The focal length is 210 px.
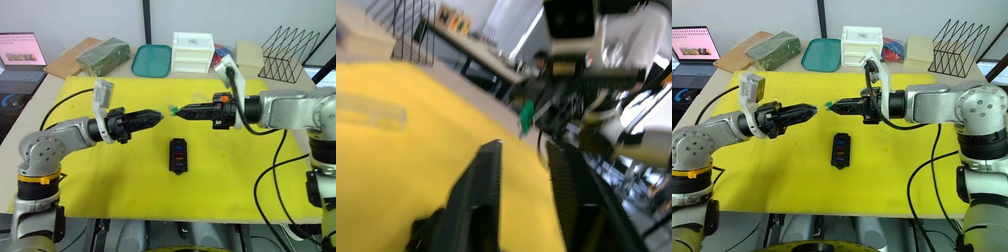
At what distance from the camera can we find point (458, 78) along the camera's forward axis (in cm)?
71.0

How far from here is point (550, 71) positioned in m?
0.187

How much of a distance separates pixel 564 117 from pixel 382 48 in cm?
47.7

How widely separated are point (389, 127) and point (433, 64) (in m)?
0.421

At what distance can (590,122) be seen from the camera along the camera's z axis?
338 mm

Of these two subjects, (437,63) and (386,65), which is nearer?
(386,65)

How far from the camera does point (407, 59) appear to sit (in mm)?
570

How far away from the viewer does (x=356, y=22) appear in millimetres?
435

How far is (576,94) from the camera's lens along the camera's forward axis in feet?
0.624

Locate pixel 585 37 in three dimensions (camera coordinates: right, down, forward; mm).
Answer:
(74, -78, 187)

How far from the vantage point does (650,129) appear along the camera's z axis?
13.59 inches

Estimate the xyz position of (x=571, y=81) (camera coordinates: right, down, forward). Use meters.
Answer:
(0.060, -0.038, 0.183)

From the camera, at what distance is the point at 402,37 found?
675 millimetres

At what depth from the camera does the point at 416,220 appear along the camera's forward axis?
8.34 inches

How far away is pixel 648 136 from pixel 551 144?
0.325m

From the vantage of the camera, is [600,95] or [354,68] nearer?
[600,95]

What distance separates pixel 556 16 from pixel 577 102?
0.080 metres

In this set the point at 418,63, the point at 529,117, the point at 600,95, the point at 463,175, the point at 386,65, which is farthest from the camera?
the point at 418,63

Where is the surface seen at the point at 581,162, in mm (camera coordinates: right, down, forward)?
(28, 14, 76)

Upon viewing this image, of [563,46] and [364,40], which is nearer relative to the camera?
[563,46]

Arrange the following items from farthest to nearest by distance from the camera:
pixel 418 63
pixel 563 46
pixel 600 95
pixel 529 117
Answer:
pixel 418 63
pixel 600 95
pixel 563 46
pixel 529 117

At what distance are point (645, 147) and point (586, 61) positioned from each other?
0.777ft

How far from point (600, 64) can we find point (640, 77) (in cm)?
3.4
